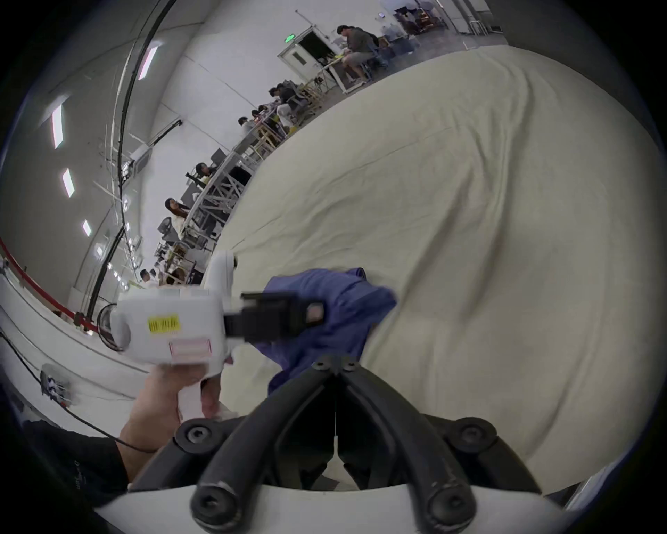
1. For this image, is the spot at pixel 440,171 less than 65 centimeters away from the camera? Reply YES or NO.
YES
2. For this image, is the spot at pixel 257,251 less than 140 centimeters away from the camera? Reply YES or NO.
YES
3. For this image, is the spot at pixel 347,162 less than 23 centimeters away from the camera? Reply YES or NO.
NO
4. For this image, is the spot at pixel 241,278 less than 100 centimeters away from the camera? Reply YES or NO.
YES
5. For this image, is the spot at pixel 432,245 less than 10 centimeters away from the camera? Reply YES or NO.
NO
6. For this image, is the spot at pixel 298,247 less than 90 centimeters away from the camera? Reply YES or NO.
YES
